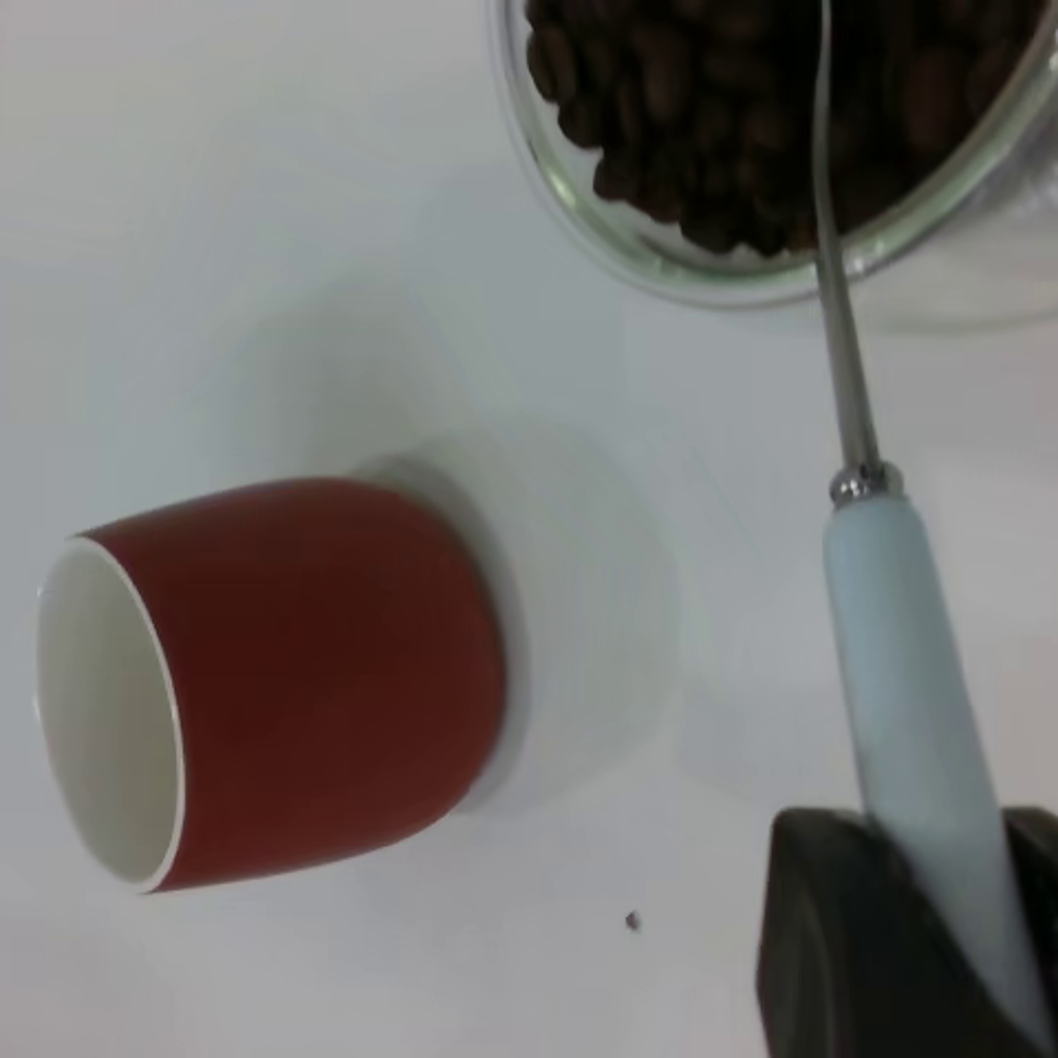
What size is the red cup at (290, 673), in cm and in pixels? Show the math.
True span ~ 11.2 cm
Endpoints: (45, 735), (494, 622)
Apparent span = sqrt((494 - 45)**2 + (735 - 622)**2) = 463 px
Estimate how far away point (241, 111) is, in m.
0.38
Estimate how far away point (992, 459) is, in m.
0.22
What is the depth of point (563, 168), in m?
0.18
